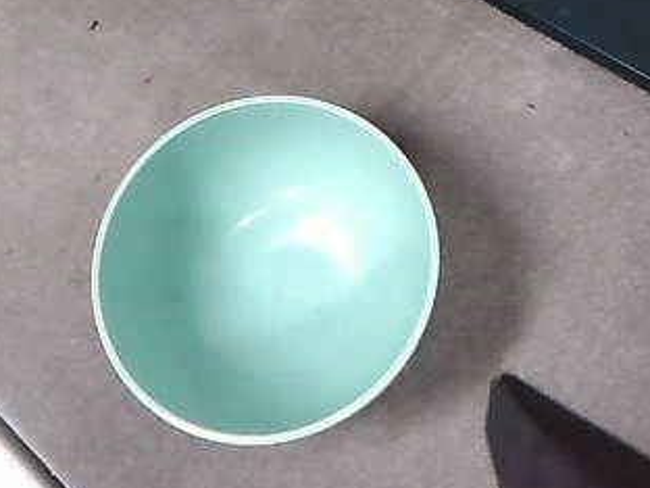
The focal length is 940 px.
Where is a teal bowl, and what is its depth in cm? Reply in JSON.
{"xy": [267, 267], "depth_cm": 36.4}
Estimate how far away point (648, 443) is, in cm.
30.6
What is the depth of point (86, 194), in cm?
40.8
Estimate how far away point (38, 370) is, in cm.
38.8
